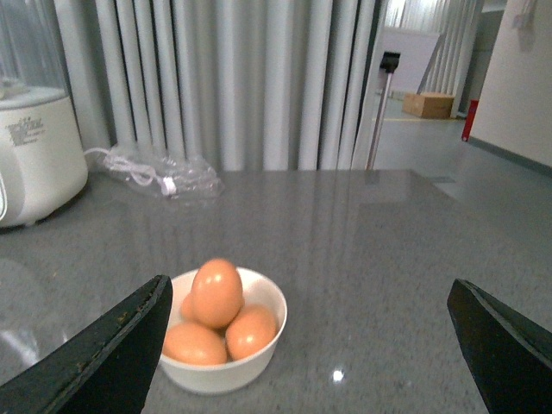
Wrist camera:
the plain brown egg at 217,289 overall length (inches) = 2.3
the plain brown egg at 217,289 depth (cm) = 27.3
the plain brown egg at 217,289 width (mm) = 40
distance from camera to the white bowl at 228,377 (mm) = 251
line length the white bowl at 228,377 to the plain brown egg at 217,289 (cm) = 6.5
